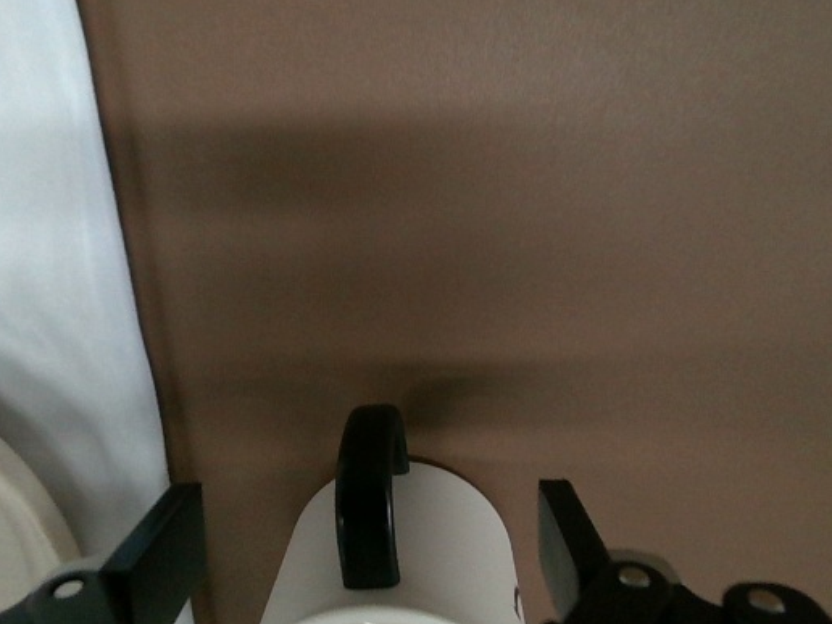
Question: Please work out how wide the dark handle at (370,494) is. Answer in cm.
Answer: roughly 1.6 cm

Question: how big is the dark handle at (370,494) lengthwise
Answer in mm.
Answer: roughly 54 mm

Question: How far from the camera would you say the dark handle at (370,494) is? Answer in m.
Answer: roughly 0.171 m

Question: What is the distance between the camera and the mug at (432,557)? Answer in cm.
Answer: roughly 19.2 cm

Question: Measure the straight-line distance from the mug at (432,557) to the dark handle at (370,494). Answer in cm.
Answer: roughly 3.9 cm

